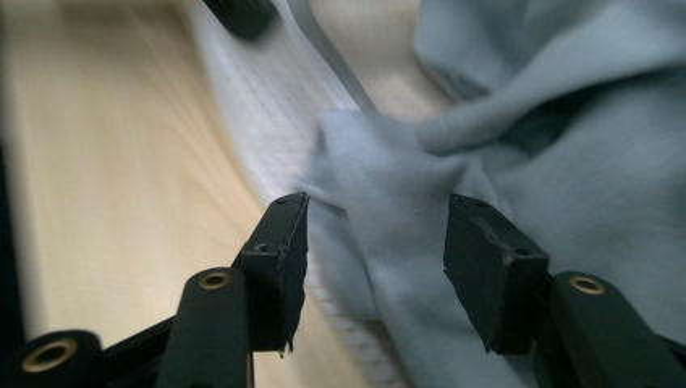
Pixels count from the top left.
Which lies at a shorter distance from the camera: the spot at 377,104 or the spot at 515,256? The spot at 515,256.
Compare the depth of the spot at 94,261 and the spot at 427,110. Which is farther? The spot at 427,110.
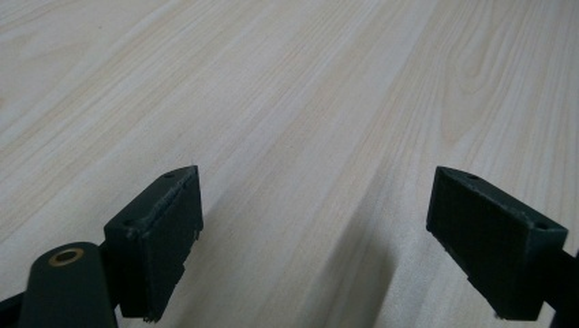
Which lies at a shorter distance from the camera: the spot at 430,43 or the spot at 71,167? The spot at 71,167.
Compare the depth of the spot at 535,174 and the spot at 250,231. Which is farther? The spot at 535,174.
